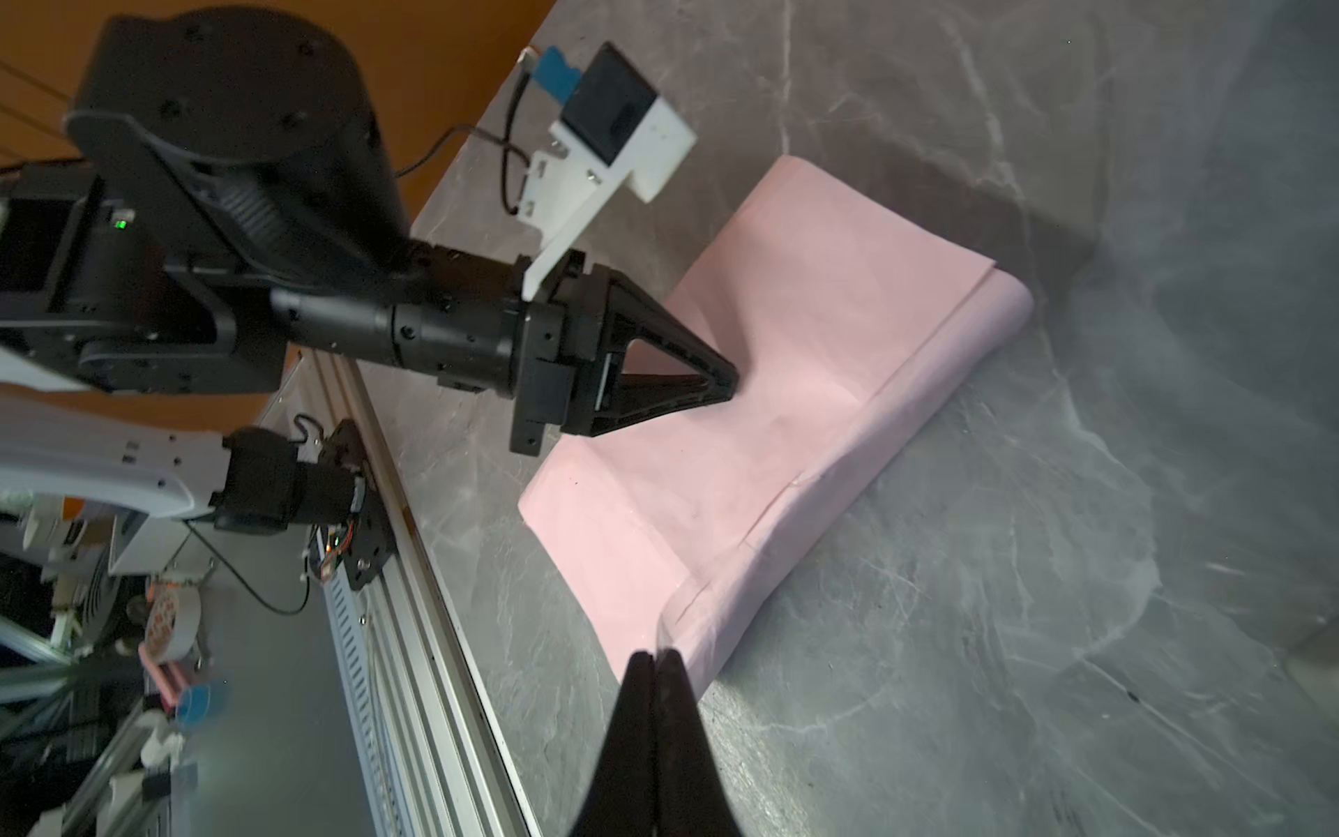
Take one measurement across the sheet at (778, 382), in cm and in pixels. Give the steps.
True span ≈ 25.7 cm
Opposite edges: (583, 608), (915, 225)
Span in the image = √((915 − 583)² + (608 − 225)²) = 507 px
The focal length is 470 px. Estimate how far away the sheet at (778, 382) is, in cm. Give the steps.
Depth = focal length × true span / span in the image = 470 × 25.7 / 507 = 23.8 cm
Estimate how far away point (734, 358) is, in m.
0.252
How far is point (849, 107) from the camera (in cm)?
33.9
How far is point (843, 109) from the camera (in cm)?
34.0
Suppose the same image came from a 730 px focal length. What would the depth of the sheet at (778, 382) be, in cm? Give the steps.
Depth = focal length × true span / span in the image = 730 × 25.7 / 507 = 37.0 cm
